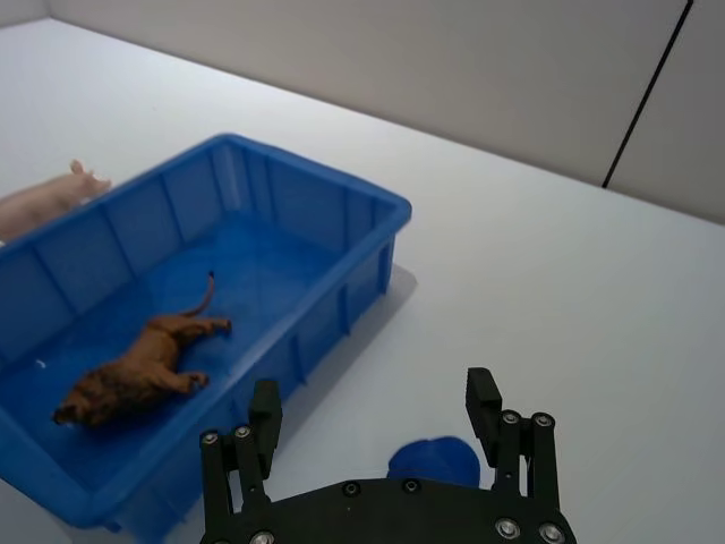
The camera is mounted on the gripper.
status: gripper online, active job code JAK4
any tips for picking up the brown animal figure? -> grip it gently around the middle of its body and avoid pulling on the thin tail.
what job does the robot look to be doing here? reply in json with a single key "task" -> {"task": "sorting toys into a bin"}
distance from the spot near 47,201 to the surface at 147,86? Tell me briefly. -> Estimated: 328 mm.
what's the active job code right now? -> the active job code is JAK4.
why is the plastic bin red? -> it isn't red, the plastic bin is blue.
